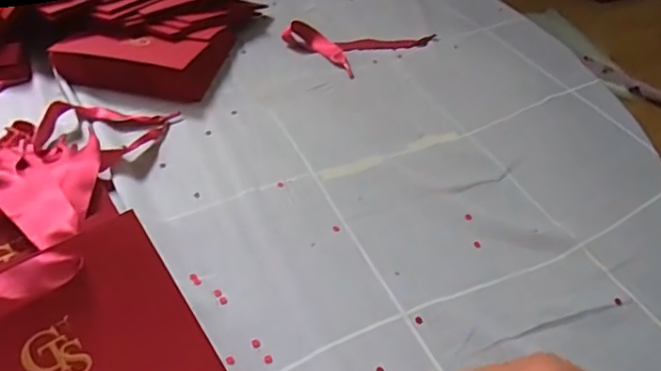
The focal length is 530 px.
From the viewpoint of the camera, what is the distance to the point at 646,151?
1.758 ft

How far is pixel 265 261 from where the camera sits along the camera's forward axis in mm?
390

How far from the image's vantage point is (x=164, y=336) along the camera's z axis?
0.293m

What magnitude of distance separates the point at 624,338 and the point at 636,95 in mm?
1118

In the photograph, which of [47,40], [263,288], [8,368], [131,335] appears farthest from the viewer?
[47,40]

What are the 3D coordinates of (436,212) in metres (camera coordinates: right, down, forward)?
(0.089, 0.023, 0.445)

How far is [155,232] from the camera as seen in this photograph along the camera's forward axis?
0.394 meters

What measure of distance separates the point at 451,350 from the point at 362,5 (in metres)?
0.540

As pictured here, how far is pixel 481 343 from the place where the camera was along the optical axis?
1.124ft

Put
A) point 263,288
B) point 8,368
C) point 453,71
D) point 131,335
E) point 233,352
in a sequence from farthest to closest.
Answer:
point 453,71 > point 263,288 > point 233,352 > point 131,335 > point 8,368

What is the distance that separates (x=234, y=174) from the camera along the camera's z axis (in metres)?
0.456

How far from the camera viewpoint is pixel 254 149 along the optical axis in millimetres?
486

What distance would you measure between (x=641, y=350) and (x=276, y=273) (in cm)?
25.1

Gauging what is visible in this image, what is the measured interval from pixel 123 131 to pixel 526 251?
367mm

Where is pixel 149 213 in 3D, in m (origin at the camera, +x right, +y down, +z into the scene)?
(-0.141, 0.022, 0.409)

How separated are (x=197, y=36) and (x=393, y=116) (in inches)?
8.95

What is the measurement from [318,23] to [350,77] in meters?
0.122

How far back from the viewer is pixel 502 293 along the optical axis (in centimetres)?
37.9

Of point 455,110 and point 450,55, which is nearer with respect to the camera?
point 455,110

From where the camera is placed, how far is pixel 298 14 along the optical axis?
2.299ft

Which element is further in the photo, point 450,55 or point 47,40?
point 450,55

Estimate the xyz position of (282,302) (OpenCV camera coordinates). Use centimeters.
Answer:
(-3.3, 8.1, 36.4)
